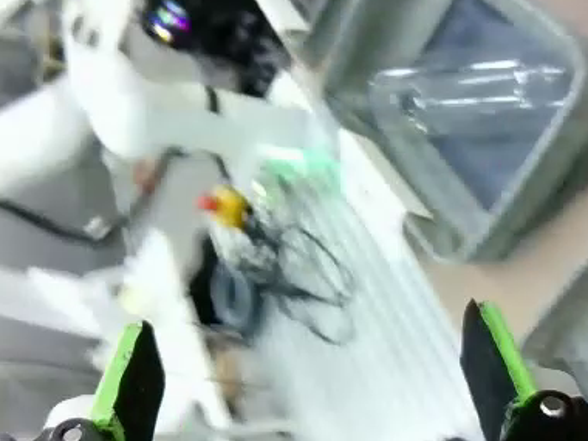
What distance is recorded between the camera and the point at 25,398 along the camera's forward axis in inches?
119.97

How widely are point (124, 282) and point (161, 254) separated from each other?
0.201 m

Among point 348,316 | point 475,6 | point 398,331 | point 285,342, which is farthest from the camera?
point 285,342

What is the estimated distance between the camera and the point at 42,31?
15.974 feet

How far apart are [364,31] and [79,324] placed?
77.6 centimetres

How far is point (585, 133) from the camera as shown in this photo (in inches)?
15.68

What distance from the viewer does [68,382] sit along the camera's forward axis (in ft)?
10.741

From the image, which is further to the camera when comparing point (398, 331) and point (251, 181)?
point (251, 181)

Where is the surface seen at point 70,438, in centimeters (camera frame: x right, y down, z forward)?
(-4.2, 4.2, 9.7)

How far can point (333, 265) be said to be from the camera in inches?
36.98

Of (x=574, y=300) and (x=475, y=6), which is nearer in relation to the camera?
(x=574, y=300)

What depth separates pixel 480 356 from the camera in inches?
5.05

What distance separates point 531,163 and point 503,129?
0.142 m

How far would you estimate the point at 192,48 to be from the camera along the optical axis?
9.025 feet

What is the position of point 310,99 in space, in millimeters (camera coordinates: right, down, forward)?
(30, -224, 1035)

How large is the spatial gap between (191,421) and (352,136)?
0.730m

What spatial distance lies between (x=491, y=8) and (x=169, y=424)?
3.269ft

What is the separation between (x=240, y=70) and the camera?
2.911m

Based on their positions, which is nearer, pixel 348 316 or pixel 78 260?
pixel 348 316

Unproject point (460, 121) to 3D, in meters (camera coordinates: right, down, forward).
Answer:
(0.174, -0.102, 0.567)

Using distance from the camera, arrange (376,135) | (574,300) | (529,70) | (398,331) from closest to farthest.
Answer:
(574,300)
(529,70)
(376,135)
(398,331)

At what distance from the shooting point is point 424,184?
1.903 feet

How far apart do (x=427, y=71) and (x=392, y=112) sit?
0.215 feet
